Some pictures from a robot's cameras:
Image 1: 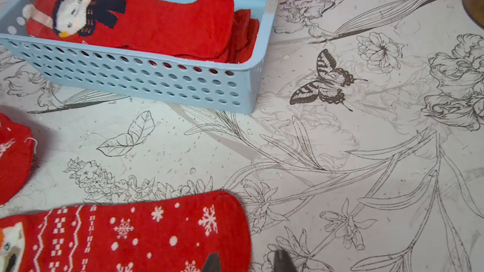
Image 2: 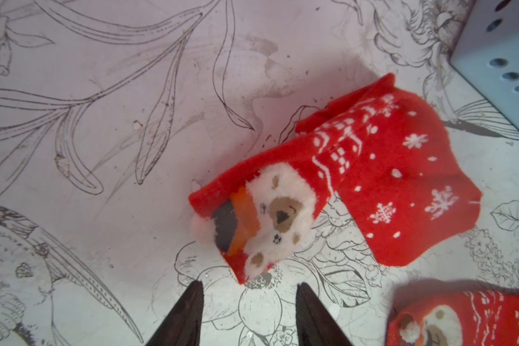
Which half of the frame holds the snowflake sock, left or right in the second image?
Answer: right
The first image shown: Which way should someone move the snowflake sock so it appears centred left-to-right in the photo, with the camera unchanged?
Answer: right
